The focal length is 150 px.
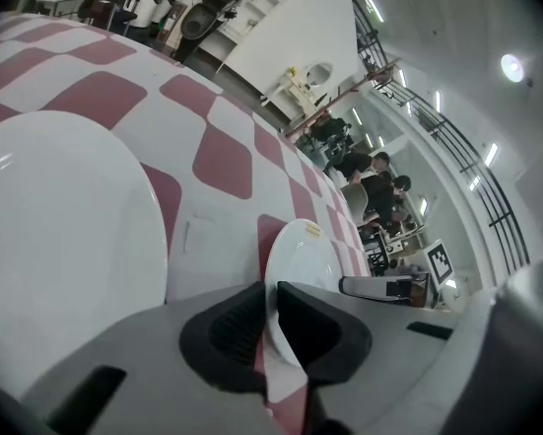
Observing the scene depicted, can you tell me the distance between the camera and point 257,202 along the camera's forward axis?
0.154 m

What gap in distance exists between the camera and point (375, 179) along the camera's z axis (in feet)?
4.308

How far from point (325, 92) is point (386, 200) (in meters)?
3.007

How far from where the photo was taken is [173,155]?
10.0 cm

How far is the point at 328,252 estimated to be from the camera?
0.584 feet

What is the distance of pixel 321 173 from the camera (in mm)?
405

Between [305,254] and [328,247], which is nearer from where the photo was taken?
[305,254]

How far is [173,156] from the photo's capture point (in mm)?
100

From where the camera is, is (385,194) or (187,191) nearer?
(187,191)

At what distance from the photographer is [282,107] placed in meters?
2.951

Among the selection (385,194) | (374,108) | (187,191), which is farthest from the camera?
(374,108)

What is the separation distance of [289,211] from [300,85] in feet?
11.404

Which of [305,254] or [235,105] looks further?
[235,105]

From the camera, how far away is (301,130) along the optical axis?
1312 millimetres

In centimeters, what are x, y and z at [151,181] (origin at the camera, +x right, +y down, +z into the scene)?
(-8.1, -2.4, 8.2)

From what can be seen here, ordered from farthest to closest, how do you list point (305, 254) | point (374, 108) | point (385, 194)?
point (374, 108), point (385, 194), point (305, 254)

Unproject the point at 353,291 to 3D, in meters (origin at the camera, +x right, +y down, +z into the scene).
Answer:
(0.109, 0.100, 0.175)

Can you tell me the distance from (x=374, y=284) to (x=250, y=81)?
3.592m

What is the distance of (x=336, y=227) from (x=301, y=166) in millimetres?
153

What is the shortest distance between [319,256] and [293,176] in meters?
0.143

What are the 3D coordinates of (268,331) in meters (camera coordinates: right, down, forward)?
(-0.002, 0.093, 0.105)

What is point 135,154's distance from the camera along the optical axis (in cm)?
7.7
